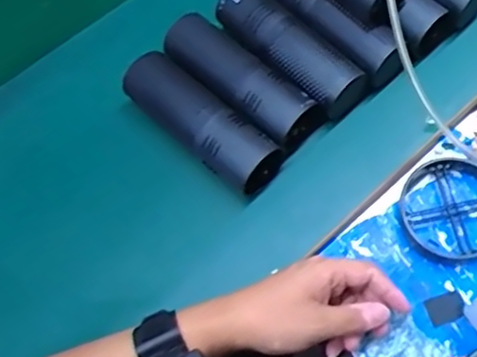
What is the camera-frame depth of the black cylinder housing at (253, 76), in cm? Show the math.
Opposite edges: (172, 25), (310, 134)
Physical span parallel to the image plane ≈ 16.8 cm
Apparent span = √((310 - 172)² + (134 - 25)²) = 176 px
Focal length ≈ 610 px
Distance = focal length · physical span / apparent span = 610 · 16.8 / 176 = 58.2 cm
